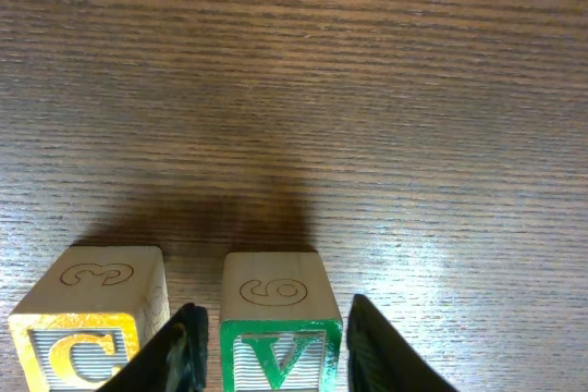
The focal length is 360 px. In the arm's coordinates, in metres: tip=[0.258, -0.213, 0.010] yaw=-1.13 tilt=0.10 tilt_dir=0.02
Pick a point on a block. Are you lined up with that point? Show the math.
Block: at (280, 330)
Spot straight below the gripper: (261, 321)
Error right in the picture ~ 0.004 m
Error up in the picture ~ 0.006 m (as if seen from straight overhead; perspective puts the point's pixel below the landing spot)
Picture right, in the arm's axes = (cos(yaw), sin(yaw)) = (cos(-1.13), sin(-1.13)) = (0.427, -0.904)
Picture up, in the arm's axes = (-sin(yaw), cos(yaw)) = (0.904, 0.427)
Move = error right * picture right + error up * picture up = 0.004 * (0.427, -0.904) + 0.006 * (0.904, 0.427) = (0.007, -0.001) m
New position = tip + move = (0.258, -0.213) + (0.007, -0.001) = (0.265, -0.214) m
Length of the move = sqrt(0.007**2 + (-0.001)**2) = 0.007 m
Lined up (within 0.02 m)? 0.007 < 0.02, so yes
